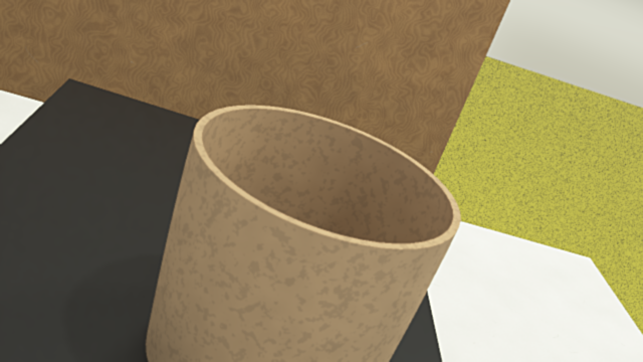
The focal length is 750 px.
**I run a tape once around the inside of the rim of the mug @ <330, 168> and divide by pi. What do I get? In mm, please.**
84

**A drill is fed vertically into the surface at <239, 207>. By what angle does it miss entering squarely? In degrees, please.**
89

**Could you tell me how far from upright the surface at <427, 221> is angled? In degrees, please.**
2

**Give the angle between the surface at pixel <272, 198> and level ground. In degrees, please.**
87

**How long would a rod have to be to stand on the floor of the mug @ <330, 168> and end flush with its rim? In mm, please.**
73

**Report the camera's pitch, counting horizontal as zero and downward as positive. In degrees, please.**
24

